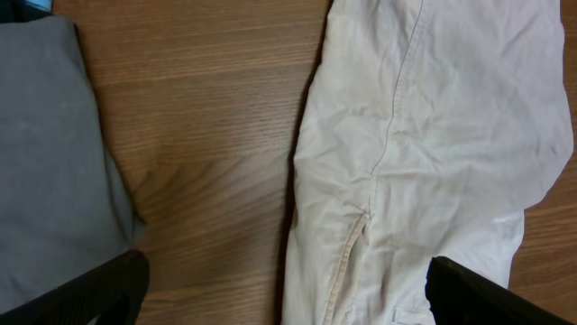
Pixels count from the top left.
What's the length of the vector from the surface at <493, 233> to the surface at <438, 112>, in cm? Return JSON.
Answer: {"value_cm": 16.2}
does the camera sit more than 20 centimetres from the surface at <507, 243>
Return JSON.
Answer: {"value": true}
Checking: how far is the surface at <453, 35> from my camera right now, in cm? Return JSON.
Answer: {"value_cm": 35.1}
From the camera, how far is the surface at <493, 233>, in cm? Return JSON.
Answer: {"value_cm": 35.2}
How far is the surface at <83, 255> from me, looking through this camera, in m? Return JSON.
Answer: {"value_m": 0.250}
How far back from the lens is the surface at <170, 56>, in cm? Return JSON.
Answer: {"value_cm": 30.1}
